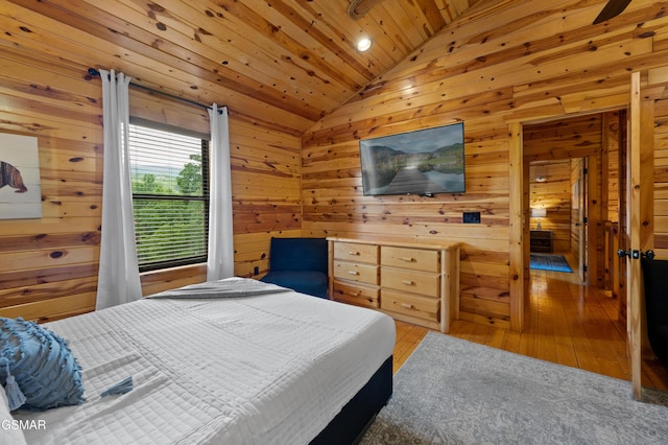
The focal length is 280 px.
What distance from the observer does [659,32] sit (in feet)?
7.10

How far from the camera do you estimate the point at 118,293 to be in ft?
7.60

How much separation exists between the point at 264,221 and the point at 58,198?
6.48 feet

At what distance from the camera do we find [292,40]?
103 inches

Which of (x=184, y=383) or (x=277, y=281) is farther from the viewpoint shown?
(x=277, y=281)

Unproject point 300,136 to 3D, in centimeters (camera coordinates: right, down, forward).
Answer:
(-51, -129, 422)

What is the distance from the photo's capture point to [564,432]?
1.51 m

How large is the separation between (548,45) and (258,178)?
10.7 ft

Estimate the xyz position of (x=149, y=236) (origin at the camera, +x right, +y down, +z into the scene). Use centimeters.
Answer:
(-177, 14, 271)

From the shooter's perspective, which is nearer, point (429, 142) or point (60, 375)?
point (60, 375)

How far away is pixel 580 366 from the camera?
213 cm

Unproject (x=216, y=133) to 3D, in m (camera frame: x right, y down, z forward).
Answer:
(-1.27, -0.97, 3.06)

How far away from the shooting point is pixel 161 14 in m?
2.04

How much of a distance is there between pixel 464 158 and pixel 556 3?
4.84 feet

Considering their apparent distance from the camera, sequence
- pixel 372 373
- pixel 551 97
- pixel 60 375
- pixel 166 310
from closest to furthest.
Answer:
pixel 60 375, pixel 372 373, pixel 166 310, pixel 551 97

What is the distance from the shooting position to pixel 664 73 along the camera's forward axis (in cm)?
216

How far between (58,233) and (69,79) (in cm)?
118

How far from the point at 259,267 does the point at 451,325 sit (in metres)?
2.34

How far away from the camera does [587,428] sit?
1531mm

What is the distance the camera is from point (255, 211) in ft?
11.8

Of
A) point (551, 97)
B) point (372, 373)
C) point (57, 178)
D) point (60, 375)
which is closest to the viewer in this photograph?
point (60, 375)

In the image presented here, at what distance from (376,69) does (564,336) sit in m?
3.38

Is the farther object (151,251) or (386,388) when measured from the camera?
(151,251)
